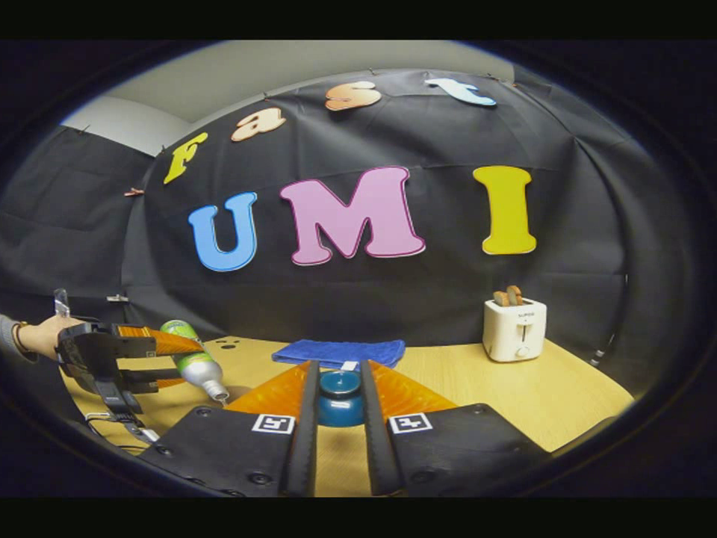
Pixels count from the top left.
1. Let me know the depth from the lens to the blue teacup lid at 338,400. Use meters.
0.103 m.
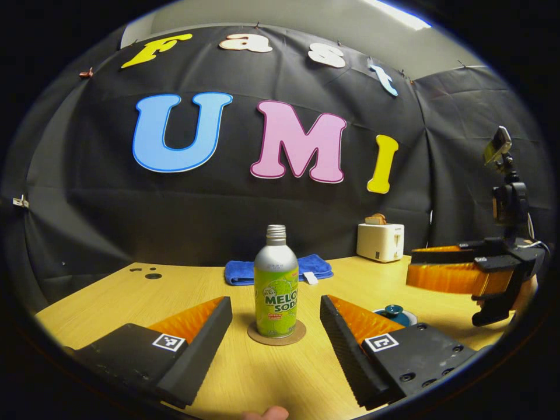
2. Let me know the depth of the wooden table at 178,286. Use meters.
0.377 m.
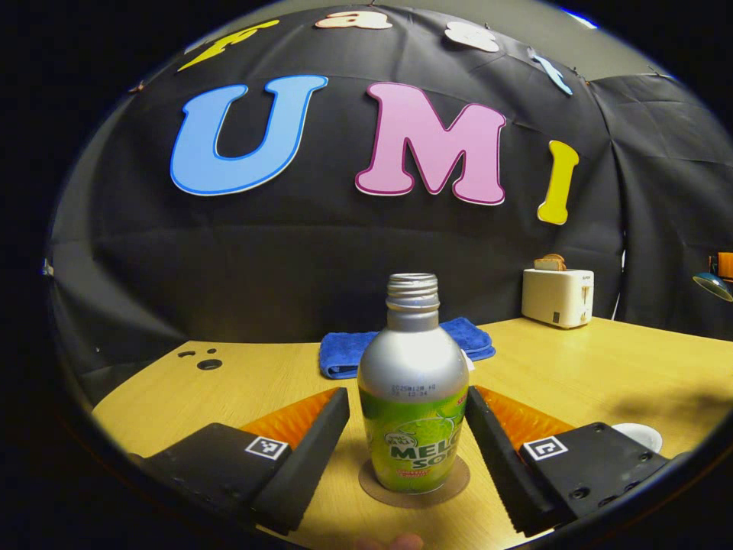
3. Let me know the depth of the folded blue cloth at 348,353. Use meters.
0.388 m.
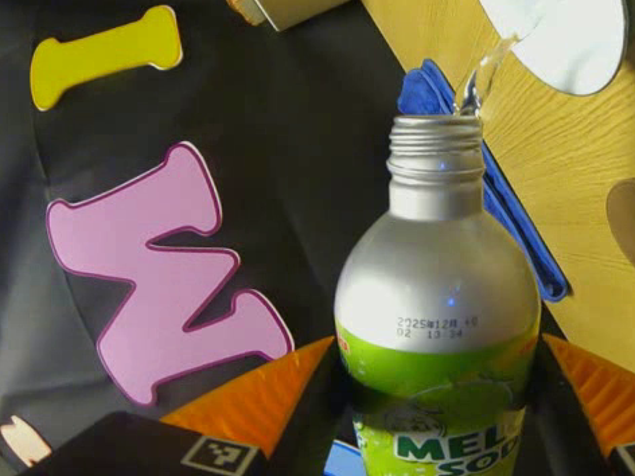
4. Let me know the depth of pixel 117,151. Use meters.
0.621 m.
